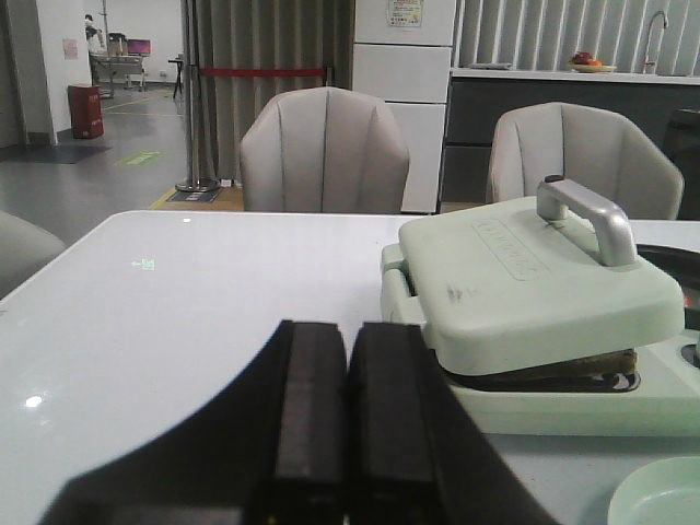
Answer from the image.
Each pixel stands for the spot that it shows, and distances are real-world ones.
**Question:** How far is the spot at pixel (453, 369) from the spot at pixel (287, 187)? Roughly is fine. Write numbers in words.
**Answer:** one hundred thirty centimetres

**Question:** Answer this for the image: the spot at pixel (396, 465) closer to the camera than the spot at pixel (47, 238)? (yes/no)
**Answer:** yes

**Question:** Give me the depth of the spot at pixel (287, 187). Roughly is fine. Write numbers in words.
**Answer:** one hundred sixty-one centimetres

**Question:** Give the range difference of the spot at pixel (253, 140) relative to the spot at pixel (453, 369). Roughly is fine. Write numbers in words.
**Answer:** one hundred fifteen centimetres

